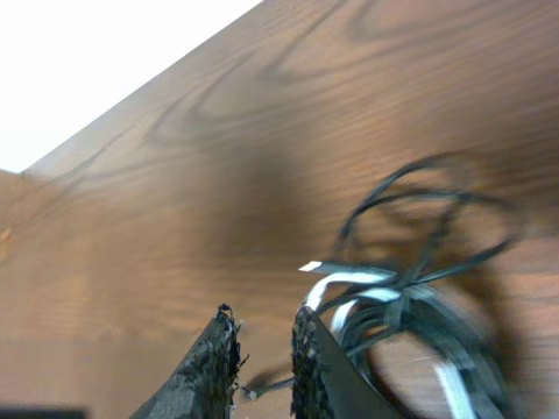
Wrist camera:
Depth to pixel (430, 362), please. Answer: About 22.6 cm from the camera.
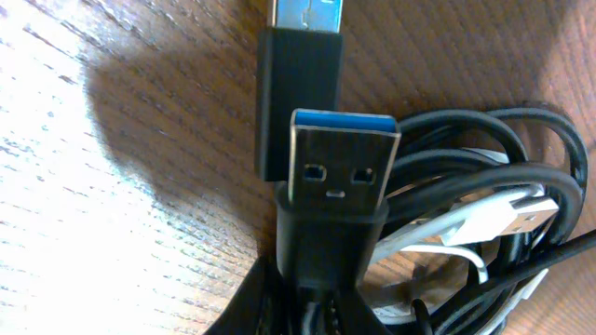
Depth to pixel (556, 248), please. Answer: About 10.5 cm from the camera.
